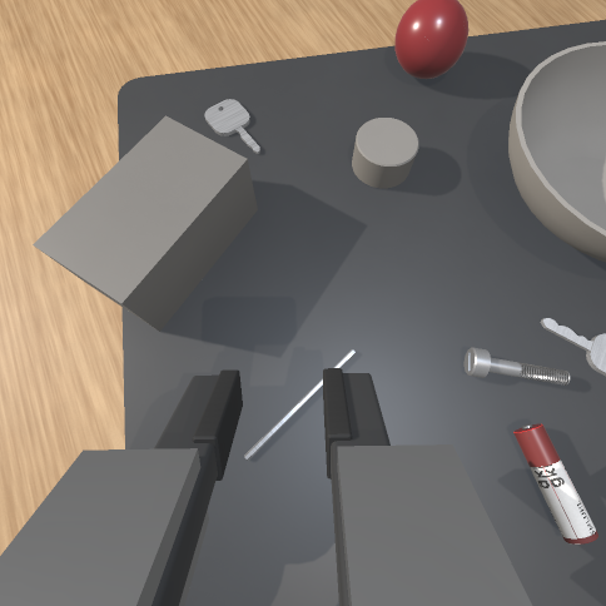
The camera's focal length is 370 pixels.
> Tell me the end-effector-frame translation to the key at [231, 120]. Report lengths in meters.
0.048m to the left, 0.091m up, 0.191m forward
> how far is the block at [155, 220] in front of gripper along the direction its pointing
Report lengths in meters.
0.085m
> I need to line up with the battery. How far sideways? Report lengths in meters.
0.123m to the right
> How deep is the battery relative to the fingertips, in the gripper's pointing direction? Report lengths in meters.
0.032m
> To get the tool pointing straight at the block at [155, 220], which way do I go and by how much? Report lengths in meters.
0.067m to the left, 0.038m up
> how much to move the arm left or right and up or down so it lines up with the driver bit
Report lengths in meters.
0.000m to the right, 0.056m down
